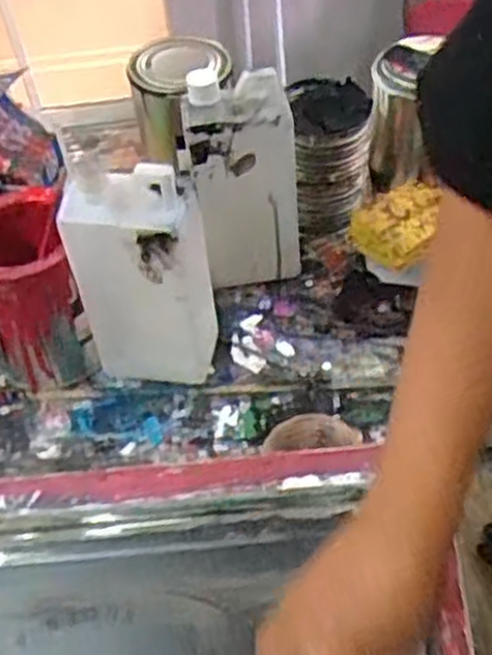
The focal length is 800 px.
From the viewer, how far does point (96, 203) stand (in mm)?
607

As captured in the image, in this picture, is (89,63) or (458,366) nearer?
(458,366)

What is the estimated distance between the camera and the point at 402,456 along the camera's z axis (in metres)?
0.458

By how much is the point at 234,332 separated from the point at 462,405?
13.69 inches

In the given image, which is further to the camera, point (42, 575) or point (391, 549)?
point (42, 575)

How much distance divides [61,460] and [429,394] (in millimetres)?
376

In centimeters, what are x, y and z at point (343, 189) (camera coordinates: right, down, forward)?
(10.2, -14.5, 81.7)

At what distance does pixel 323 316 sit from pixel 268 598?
28.5cm

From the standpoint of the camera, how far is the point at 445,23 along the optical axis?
6.493ft

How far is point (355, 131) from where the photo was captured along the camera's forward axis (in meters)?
0.765

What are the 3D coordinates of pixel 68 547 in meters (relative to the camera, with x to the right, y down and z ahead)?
(-0.128, 0.161, 0.628)

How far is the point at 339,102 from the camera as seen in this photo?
31.45 inches

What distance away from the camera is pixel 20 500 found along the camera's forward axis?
2.052 feet

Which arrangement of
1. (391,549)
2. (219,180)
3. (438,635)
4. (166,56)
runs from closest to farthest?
(391,549)
(438,635)
(219,180)
(166,56)

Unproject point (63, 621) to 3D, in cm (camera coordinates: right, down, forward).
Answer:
(-12.3, 20.1, 59.2)

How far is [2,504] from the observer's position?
2.054 ft

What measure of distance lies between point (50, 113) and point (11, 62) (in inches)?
10.84

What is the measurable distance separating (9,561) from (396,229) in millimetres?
425

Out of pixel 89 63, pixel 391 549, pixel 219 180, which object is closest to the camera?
pixel 391 549

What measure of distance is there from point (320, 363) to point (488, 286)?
313 mm

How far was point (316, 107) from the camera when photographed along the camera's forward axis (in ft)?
2.614

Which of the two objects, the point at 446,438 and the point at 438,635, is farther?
the point at 438,635

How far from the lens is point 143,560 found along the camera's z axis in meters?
0.608
